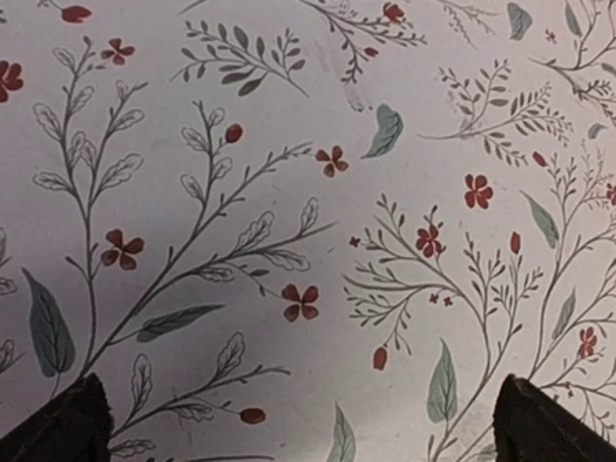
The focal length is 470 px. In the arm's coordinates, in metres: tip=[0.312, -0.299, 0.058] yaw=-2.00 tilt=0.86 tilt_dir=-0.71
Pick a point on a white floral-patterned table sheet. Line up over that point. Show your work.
White floral-patterned table sheet: at (352, 132)
Spot straight below the gripper: (252, 388)
Error right in the picture ≈ 0.036 m
Error up in the picture ≈ 0.096 m
Picture right, in the arm's axes = (cos(yaw), sin(yaw)) = (cos(-2.00), sin(-2.00)) = (-0.416, -0.909)
Picture up, in the arm's axes = (-sin(yaw), cos(yaw)) = (0.909, -0.416)
Move = error right * picture right + error up * picture up = 0.036 * (-0.416, -0.909) + 0.096 * (0.909, -0.416) = (0.072, -0.073) m
New position = tip + move = (0.312, -0.299) + (0.072, -0.073) = (0.384, -0.372) m
Length of the move = sqrt(0.072^2 + (-0.073)^2) = 0.103 m
Lined up already (within 0.02 m)? 0.103 >= 0.02, so no
